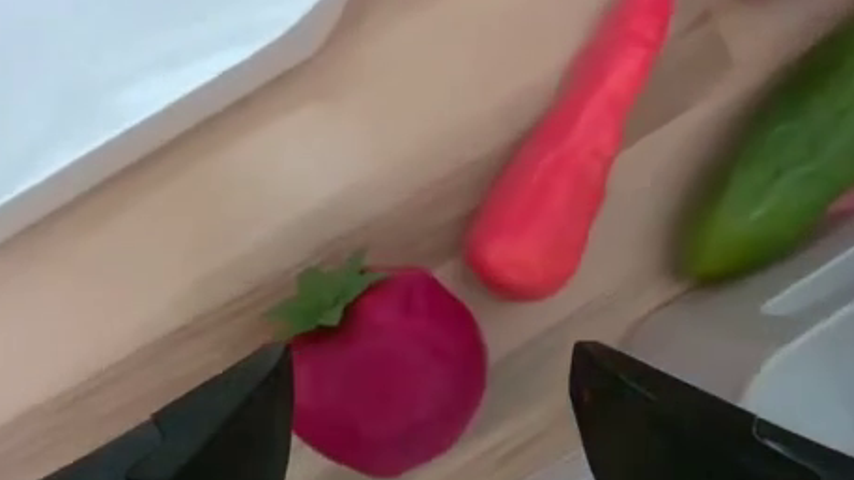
[request] Check whether the red strawberry near x=389, y=370 sits less than 5 cm away from the jaw tips. Reply YES or NO.
[reply] NO.
